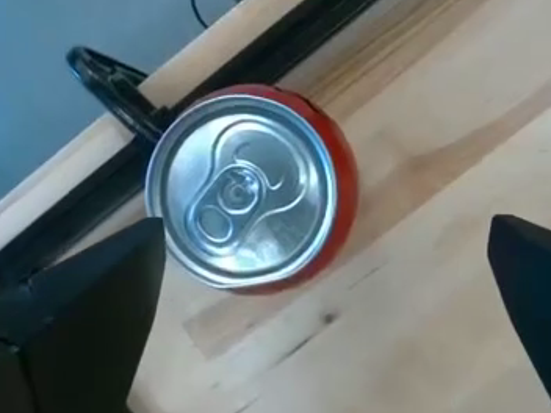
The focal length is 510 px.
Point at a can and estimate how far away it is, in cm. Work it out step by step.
Pixel: (252, 172)
Edge pixels: (205, 98), (302, 279)
Size in pixels = √((302 − 205)² + (279 − 98)²) = 205 px
Physical size ≈ 5.7 cm
Distance from the camera = focal length × physical size ÷ size in pixels = 510 × 5.7 ÷ 205 = 14.2 cm
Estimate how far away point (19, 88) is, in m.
1.189
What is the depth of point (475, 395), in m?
0.247
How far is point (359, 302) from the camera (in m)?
0.255
